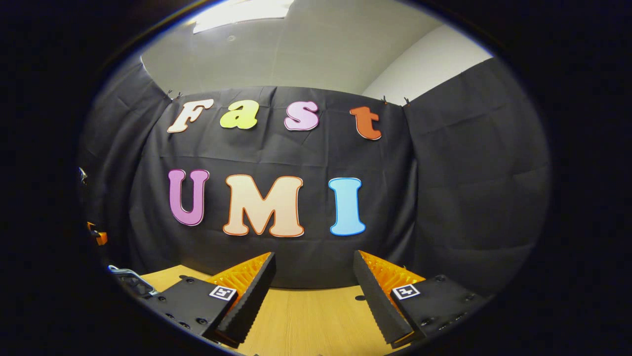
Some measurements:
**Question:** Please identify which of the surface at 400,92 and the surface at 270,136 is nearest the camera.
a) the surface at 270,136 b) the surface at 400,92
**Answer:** a) the surface at 270,136

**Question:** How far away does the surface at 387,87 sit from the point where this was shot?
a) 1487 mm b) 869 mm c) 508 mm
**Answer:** a) 1487 mm

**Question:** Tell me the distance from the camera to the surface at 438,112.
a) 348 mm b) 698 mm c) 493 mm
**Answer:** b) 698 mm

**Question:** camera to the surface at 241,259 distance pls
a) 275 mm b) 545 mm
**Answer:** b) 545 mm

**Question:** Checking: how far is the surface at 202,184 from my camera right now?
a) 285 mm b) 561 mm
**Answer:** b) 561 mm

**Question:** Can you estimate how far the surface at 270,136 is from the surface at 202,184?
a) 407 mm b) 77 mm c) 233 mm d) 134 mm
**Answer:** a) 407 mm

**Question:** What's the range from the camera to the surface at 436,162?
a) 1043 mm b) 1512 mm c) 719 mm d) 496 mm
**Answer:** c) 719 mm

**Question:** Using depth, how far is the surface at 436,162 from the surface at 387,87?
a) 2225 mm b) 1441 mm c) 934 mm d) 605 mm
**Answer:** b) 1441 mm

